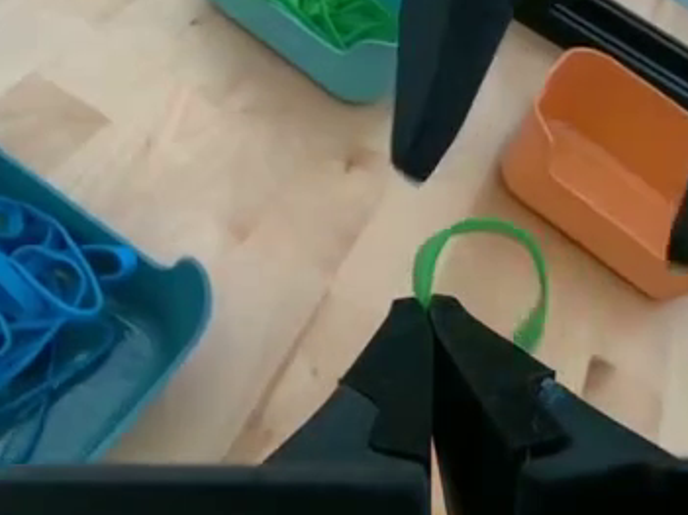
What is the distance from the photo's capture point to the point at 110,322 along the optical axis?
261 millimetres

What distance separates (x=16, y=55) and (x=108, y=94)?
5.0 centimetres

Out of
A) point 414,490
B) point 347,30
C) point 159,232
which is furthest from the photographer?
point 347,30

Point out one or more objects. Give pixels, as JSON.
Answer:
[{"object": "green rubber band", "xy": [485, 267]}]

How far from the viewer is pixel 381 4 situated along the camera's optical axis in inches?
16.32

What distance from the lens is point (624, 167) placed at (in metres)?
0.423

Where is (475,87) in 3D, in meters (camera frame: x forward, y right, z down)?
(0.131, 0.028, -0.036)

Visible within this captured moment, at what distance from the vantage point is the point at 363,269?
32.7cm

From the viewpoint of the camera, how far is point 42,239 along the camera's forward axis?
0.262 metres

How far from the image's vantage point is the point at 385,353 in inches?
3.27

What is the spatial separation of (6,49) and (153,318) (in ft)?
0.577

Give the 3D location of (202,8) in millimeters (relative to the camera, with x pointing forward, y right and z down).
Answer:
(388, -87, -154)

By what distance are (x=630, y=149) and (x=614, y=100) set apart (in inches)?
1.44

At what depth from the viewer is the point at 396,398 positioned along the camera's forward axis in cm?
7.0

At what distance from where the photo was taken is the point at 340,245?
0.330 meters

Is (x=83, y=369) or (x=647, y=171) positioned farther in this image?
(x=647, y=171)

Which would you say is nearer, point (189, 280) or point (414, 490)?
point (414, 490)

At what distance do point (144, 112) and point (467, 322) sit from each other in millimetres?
284
